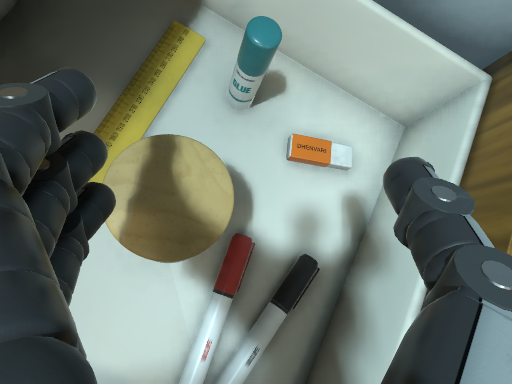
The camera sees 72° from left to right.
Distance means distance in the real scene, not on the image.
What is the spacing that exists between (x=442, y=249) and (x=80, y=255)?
0.114 m

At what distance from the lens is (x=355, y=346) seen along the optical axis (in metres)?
0.247

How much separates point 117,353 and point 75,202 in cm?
18.7

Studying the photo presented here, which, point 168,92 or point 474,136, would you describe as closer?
point 474,136

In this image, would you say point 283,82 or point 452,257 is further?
point 283,82

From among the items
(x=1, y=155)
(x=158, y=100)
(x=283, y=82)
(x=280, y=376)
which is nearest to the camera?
(x=1, y=155)

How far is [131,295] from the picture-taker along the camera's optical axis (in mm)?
268

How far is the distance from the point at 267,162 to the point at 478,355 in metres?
0.259

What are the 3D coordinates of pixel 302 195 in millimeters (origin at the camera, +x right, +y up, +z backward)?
(42, -3, -319)

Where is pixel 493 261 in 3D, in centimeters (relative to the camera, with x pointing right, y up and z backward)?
(6.1, -1.8, -8.9)

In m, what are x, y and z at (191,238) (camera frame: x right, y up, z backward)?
(-0.036, -0.026, -0.195)

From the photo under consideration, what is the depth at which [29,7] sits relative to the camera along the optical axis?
11.74 inches

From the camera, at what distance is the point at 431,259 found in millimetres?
99

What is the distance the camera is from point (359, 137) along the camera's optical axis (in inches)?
13.61

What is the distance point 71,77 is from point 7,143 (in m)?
0.039

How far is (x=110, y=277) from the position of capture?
268 mm

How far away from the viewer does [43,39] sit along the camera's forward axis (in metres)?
0.295

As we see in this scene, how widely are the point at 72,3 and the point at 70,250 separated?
285 millimetres

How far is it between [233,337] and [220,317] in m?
0.027

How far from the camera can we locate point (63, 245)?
114 mm

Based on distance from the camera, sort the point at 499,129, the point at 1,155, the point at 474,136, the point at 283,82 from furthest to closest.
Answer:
1. the point at 283,82
2. the point at 474,136
3. the point at 499,129
4. the point at 1,155

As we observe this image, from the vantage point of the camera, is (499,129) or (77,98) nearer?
(77,98)

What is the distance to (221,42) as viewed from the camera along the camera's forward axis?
33.3 centimetres
